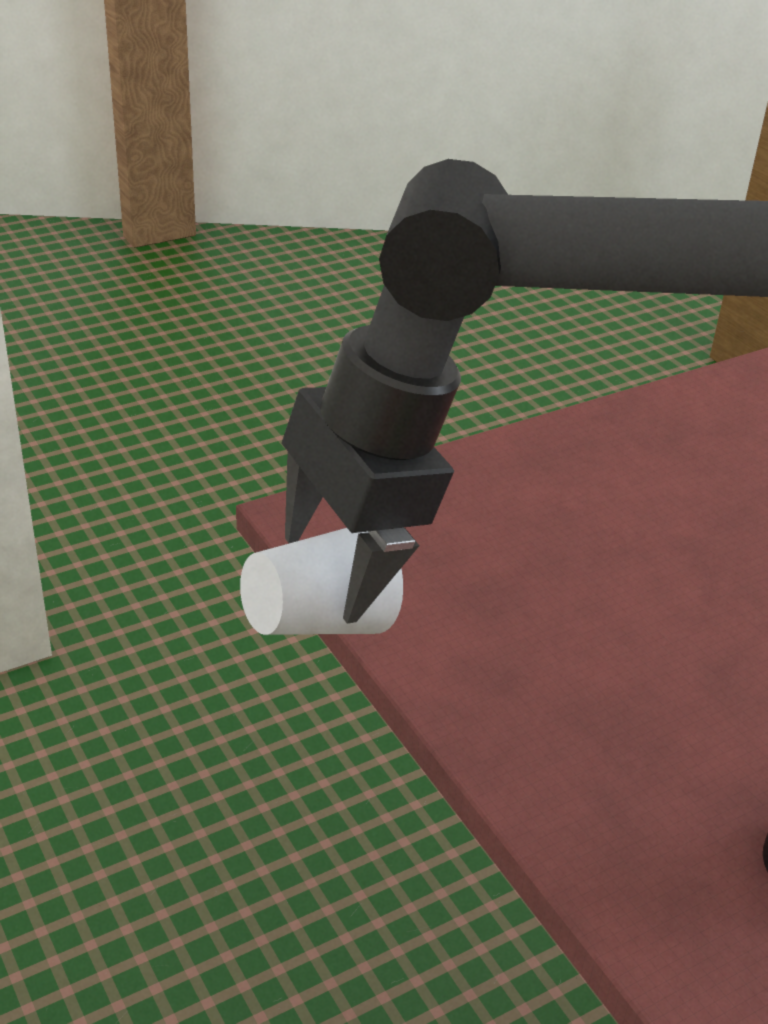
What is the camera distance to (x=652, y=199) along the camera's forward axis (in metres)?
0.63

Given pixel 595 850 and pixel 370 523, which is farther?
pixel 595 850

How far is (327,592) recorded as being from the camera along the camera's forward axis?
30.07 inches

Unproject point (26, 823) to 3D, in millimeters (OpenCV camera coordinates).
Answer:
(-552, 481, 2013)

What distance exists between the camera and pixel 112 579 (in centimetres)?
247.8

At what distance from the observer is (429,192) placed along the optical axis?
64.3 centimetres

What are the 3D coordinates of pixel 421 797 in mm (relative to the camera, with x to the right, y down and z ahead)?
(60, 457, 2090)

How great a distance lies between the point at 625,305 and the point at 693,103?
1.954 ft

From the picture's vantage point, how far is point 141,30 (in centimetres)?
325.7

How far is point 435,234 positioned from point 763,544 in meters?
0.62

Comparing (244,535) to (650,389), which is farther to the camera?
(650,389)

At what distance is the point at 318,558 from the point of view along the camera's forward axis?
2.521 ft

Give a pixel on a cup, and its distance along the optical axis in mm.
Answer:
(311, 589), 759 mm

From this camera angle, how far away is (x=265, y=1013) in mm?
1777

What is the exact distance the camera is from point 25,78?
3483 mm

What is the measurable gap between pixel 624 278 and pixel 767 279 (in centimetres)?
6.7

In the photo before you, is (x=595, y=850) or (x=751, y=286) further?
(x=595, y=850)

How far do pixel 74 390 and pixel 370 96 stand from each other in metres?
1.19
